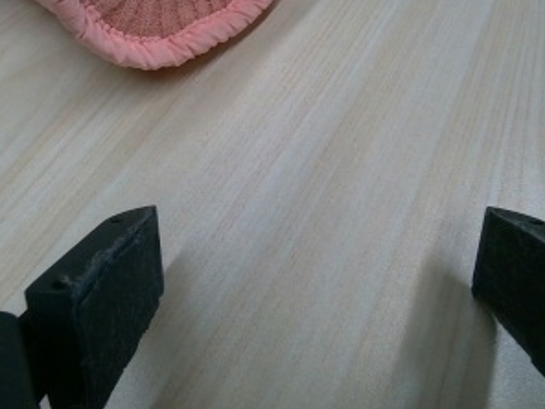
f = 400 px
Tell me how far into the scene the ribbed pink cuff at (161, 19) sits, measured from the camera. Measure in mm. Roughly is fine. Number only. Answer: 130
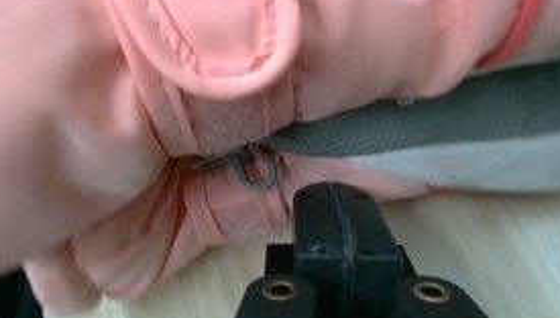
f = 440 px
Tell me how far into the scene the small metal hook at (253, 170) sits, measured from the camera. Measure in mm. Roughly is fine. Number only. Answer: 118
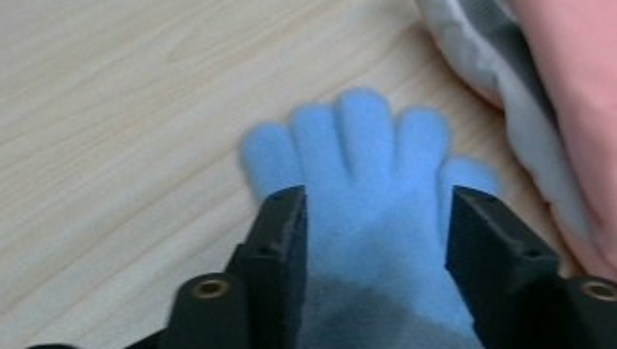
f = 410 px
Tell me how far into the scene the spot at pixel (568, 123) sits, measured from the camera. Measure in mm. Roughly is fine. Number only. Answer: 111
